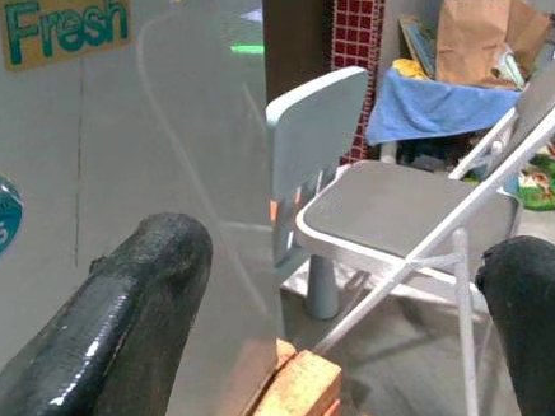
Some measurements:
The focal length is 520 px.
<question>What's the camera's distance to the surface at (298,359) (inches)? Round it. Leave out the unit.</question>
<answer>35</answer>
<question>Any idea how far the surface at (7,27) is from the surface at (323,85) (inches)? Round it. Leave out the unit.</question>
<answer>25</answer>
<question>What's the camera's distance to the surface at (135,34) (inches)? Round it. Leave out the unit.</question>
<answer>17</answer>
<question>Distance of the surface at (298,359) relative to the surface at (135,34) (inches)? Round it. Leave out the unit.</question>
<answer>25</answer>
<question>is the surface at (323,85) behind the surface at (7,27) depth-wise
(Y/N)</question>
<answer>Y</answer>
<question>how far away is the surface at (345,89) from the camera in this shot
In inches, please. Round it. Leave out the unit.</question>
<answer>39</answer>
